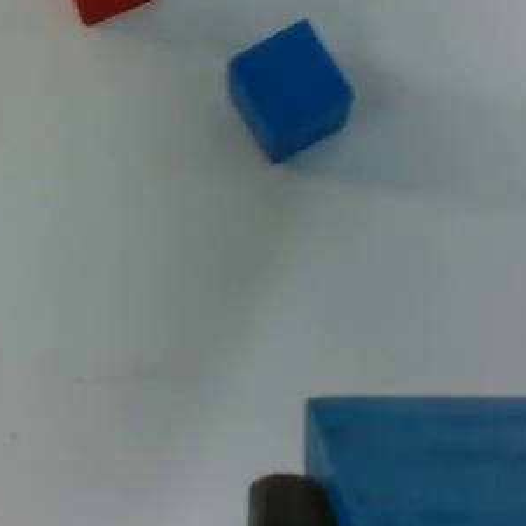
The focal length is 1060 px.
Prompt: With one ping from a sonar on the camera, would it pick up the echo off the small blue cube near (292, 96) before the one off the large blue block near (511, 525)?
Response: no

Prompt: Suppose a cable pulls the small blue cube near (292, 96) and the large blue block near (511, 525) toward the lens at the same speed. Does the large blue block near (511, 525) arrive first?
Response: yes

